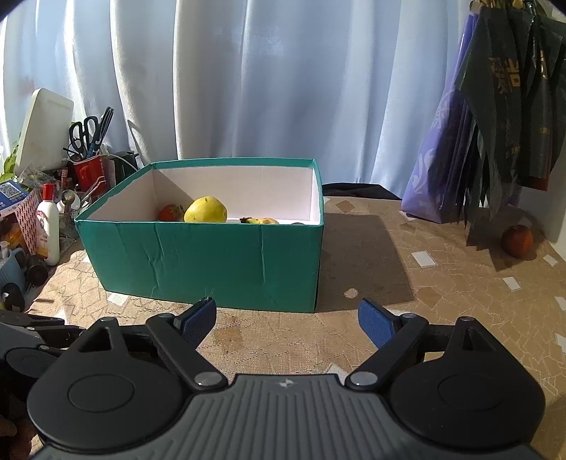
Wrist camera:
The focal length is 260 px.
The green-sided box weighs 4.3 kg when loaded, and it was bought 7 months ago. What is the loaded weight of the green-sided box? 4.3 kg
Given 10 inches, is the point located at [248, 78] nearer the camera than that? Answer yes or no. No
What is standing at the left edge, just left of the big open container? It is a white bottle with a red cap.
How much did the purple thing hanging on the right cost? The photo can't tell me that.
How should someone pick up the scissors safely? By the handles, blades kept closed.
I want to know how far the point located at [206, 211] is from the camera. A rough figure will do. From the lens, the point located at [206, 211] is about 15 inches away.
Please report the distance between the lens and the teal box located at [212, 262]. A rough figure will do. The distance between the lens and the teal box located at [212, 262] is 10 inches.
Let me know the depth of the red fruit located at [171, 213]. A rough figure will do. Relative to the camera, the red fruit located at [171, 213] sits at a depth of 17 inches.
